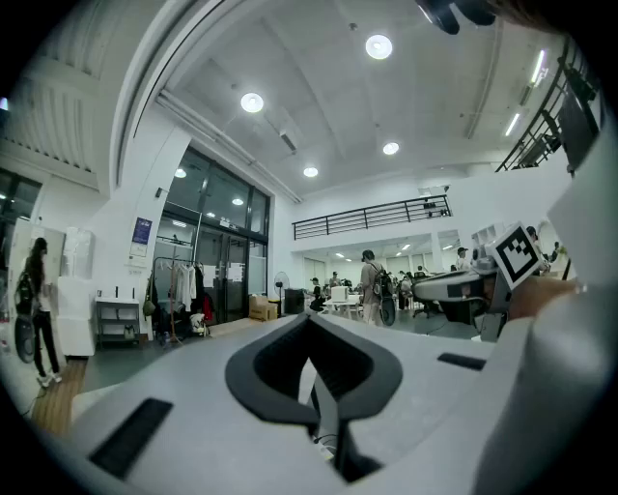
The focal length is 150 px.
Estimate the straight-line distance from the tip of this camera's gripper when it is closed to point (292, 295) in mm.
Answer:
5418

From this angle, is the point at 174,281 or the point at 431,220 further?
the point at 431,220

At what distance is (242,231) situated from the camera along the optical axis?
14.929 ft

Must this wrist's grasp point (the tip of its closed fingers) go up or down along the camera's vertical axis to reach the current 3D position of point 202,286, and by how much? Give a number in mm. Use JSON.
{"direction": "down", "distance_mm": 859}

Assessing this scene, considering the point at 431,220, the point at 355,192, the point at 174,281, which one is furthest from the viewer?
the point at 355,192

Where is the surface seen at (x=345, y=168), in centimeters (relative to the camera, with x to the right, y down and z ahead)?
(154.8, -311.5, 561.6)

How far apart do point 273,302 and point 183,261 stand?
9.812ft

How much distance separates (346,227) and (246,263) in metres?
3.96

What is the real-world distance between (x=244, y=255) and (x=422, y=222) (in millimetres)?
6224

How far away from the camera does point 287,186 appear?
20.970 feet

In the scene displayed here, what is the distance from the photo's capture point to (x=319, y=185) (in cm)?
661.4

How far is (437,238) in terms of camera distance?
406.0cm

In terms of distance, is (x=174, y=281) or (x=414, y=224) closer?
(x=174, y=281)

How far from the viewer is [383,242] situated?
516.5 centimetres

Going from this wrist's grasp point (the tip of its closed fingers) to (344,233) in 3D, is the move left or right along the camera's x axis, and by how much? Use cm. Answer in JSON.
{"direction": "right", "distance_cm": 142.4}

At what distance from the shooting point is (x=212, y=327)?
3009 millimetres

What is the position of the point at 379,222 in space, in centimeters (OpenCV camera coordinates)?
(273.3, -78.8, 521.1)

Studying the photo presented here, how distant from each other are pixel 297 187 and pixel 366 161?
10.675ft

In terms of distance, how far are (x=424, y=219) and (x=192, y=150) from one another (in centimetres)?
772.7

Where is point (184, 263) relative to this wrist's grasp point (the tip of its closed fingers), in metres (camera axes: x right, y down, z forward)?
(-2.648, 0.375, 2.485)

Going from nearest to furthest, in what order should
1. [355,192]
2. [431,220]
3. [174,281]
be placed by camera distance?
[174,281] → [431,220] → [355,192]

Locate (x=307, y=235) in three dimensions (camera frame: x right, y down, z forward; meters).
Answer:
(-0.018, -0.365, 6.511)

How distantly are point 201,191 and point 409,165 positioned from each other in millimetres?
7716

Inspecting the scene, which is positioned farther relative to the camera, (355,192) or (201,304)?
(355,192)

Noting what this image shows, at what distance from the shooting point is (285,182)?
244.64 inches

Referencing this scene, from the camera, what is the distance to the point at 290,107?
3230mm

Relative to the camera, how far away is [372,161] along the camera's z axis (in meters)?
5.15
